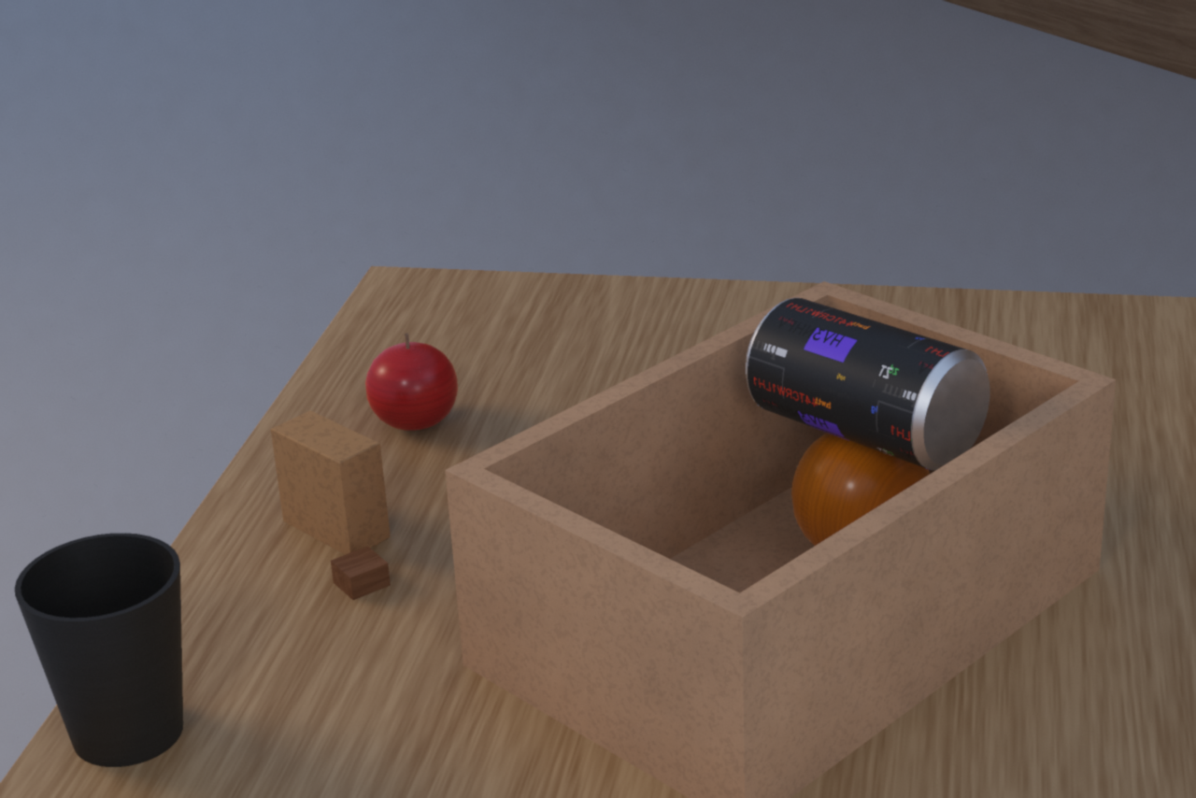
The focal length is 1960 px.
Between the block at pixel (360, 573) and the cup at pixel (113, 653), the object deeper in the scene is the block.
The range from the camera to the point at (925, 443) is 101.3 centimetres.
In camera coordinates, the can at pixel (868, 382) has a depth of 102.5 centimetres.
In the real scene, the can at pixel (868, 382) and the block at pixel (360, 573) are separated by 30.6 centimetres, point to point.
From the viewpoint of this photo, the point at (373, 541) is 115.7 centimetres away.
